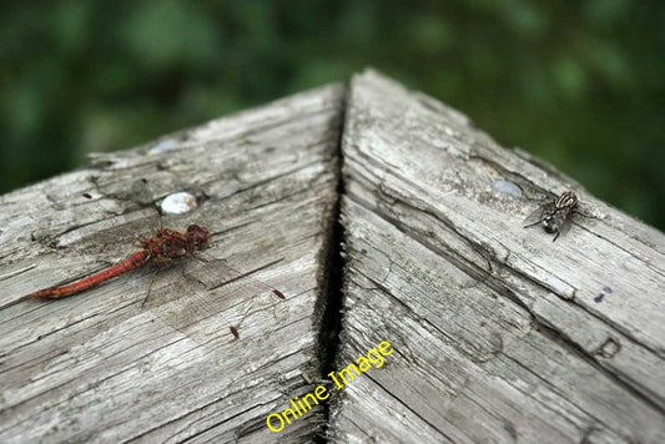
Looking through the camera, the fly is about 19 centimetres away.
